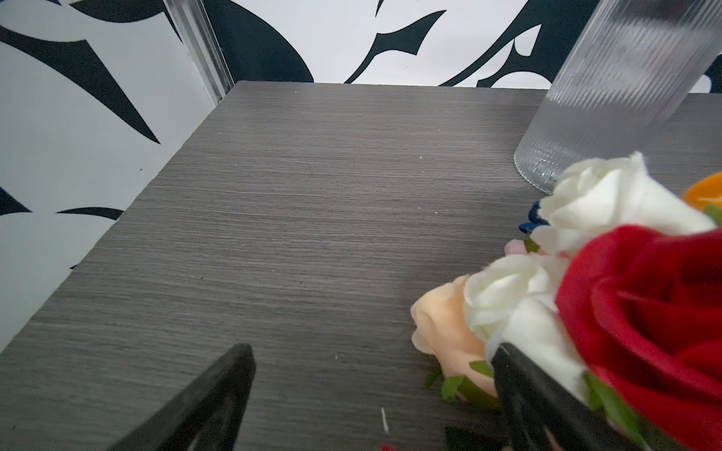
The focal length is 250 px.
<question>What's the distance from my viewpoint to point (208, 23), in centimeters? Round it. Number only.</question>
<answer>38</answer>
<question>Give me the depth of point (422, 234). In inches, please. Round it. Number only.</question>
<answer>8</answer>
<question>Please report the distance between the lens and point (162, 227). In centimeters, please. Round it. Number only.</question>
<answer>22</answer>
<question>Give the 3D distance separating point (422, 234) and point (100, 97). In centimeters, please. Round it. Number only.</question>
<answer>36</answer>
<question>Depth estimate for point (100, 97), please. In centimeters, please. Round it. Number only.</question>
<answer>27</answer>
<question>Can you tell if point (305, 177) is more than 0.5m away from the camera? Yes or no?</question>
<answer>No</answer>
